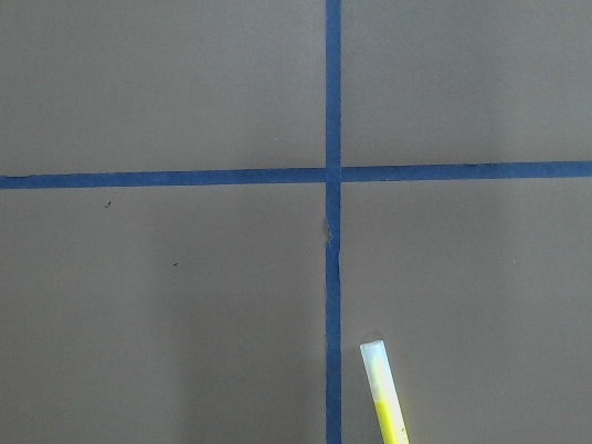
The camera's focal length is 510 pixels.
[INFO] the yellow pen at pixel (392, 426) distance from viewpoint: 33 centimeters.
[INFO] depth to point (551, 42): 33 centimeters.
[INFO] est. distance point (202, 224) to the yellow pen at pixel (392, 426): 18 centimeters.
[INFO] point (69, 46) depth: 37 centimeters.
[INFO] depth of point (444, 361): 33 centimeters.
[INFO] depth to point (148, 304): 36 centimeters.
